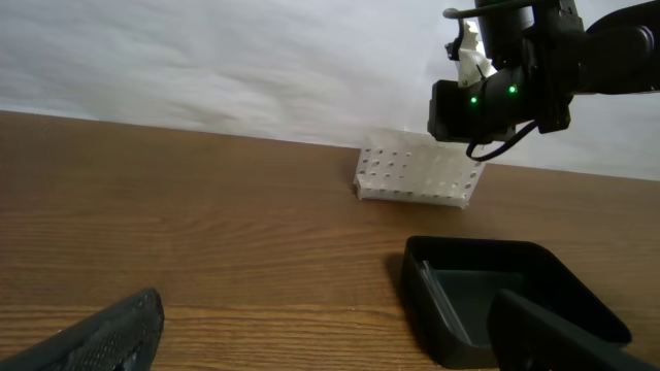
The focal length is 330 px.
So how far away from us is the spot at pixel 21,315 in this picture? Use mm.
Depth: 257 mm.
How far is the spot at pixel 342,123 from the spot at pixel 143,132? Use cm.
It's about 35.2 cm.
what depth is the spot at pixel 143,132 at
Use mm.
Maybe 568 mm.
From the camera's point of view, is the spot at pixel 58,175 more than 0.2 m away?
Yes
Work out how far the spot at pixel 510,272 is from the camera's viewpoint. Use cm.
40.0 cm or so.
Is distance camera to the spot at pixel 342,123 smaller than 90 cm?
Yes
